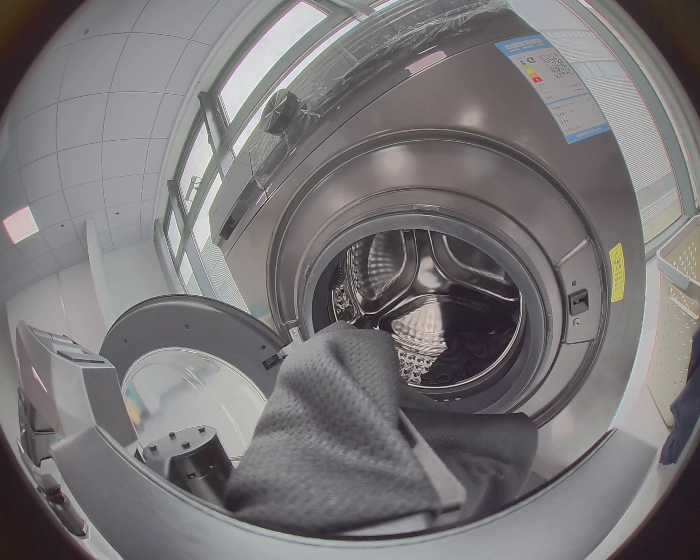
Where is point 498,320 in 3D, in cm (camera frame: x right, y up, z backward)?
(37.3, -10.2, -40.1)

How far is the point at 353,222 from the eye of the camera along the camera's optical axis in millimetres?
196

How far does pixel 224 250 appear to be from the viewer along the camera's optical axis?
34.8 cm

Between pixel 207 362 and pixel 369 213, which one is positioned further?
pixel 207 362

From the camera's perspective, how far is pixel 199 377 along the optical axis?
230 millimetres

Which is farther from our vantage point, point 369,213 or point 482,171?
point 369,213

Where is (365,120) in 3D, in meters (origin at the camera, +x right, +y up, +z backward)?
(0.014, 0.151, -0.146)

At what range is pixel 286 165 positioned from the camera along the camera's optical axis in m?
0.202

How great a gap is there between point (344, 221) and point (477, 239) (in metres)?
0.134

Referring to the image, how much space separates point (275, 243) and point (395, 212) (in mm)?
176

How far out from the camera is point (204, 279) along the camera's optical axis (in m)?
2.249

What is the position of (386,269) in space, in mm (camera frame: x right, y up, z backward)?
(97, 28, -514)

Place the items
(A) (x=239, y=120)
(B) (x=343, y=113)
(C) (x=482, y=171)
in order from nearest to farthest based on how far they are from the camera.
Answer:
(C) (x=482, y=171) → (B) (x=343, y=113) → (A) (x=239, y=120)

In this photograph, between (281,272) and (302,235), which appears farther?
(281,272)

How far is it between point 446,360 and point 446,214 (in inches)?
14.27

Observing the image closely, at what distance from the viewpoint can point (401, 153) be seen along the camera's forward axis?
15.1cm

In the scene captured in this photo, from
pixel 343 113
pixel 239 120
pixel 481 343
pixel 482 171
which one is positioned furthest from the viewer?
pixel 239 120

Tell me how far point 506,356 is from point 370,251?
15.85 inches

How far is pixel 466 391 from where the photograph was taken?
25.1 cm

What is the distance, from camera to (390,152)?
0.506 feet

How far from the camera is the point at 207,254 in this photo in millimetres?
2059

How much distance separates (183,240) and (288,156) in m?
3.184

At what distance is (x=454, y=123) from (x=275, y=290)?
319 mm
